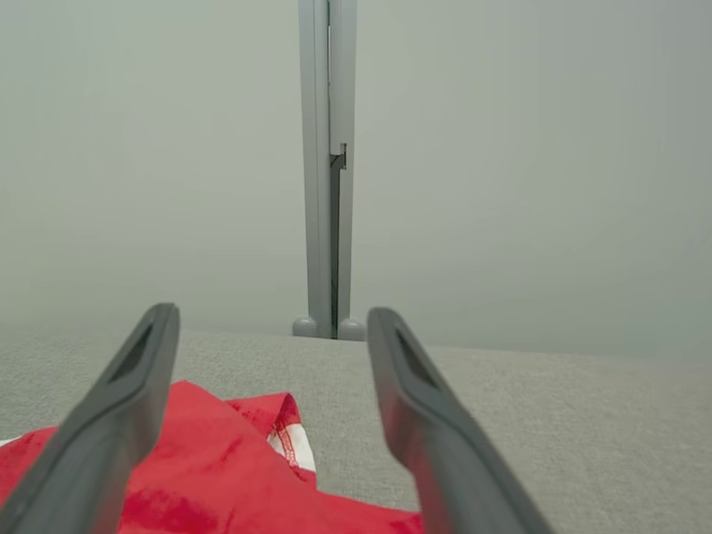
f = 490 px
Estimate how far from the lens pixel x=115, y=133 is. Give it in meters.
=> 0.657m.
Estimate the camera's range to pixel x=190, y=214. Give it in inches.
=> 27.3in.
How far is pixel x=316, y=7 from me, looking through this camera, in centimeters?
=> 59.6cm.
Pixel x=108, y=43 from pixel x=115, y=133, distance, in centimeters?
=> 11.7cm.
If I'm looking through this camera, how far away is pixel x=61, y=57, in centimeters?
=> 62.5cm.
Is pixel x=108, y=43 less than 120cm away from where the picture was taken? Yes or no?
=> Yes.
